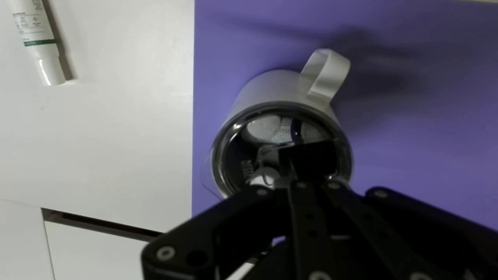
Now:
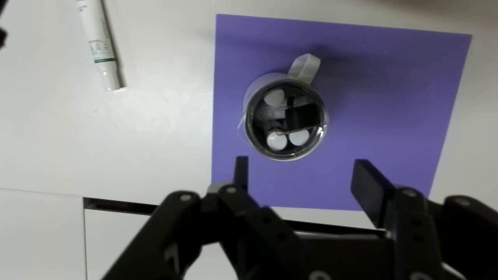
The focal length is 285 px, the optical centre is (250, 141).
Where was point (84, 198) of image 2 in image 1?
[42, 209]
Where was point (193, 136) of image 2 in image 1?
[168, 148]
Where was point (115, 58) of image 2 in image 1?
[56, 39]
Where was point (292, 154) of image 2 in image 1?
hidden
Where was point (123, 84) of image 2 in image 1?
[72, 76]
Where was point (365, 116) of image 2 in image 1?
[415, 139]
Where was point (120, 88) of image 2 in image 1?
[66, 80]
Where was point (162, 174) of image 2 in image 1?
[132, 190]
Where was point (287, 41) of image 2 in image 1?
[304, 22]
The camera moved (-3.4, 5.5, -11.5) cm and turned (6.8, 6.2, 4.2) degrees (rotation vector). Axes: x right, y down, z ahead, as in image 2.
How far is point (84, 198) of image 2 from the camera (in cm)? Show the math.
Match in image 1: (42, 209)
Lens distortion: small
Corrected for the turn = (42, 209) rotated by (-6.8, -6.2, -4.2) degrees = (-12, 273)
Disparity in x = -12 − 84 = -96 px
Pixels from centre = -12 − 250 = -262 px
Depth = (focal length × move right − pixels from centre × move ahead) / disparity = (285 × (-3.4) − (-262) × (-11.5)) / (-96) = (-969 − 3013) / (-96) = -3982 / (-96) = 41.5 cm
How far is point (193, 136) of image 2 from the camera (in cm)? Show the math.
Match in image 1: (168, 148)
Lens distortion: small
Corrected for the turn = (168, 148) rotated by (-6.8, -6.2, -4.2) degrees = (134, 191)
Disparity in x = 134 − 193 = -59 px
Pixels from centre = 134 − 250 = -116 px
Depth = (focal length × move right − pixels from centre × move ahead) / disparity = (285 × (-3.4) − (-116) × (-11.5)) / (-59) = (-969 − 1334) / (-59) = -2303 / (-59) = 39.0 cm
